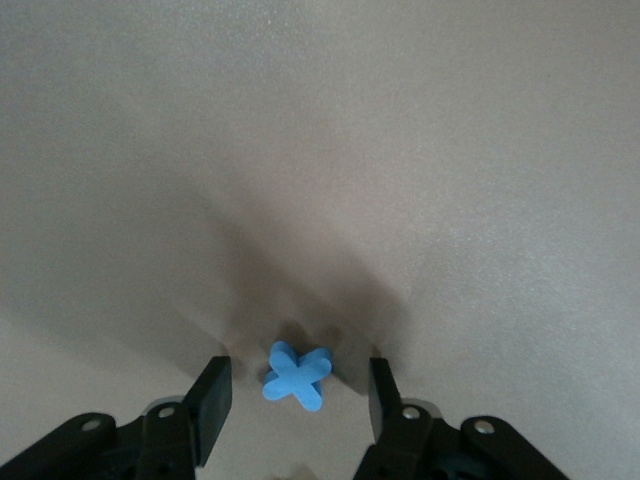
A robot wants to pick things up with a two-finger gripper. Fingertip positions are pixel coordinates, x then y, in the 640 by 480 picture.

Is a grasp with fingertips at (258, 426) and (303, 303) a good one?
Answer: Yes

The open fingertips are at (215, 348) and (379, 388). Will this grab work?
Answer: Yes

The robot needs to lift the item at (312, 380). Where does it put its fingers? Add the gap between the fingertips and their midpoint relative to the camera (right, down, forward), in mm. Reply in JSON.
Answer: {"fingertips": [[241, 359], [353, 383]], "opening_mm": 45, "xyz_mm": [-10, 50, 151]}

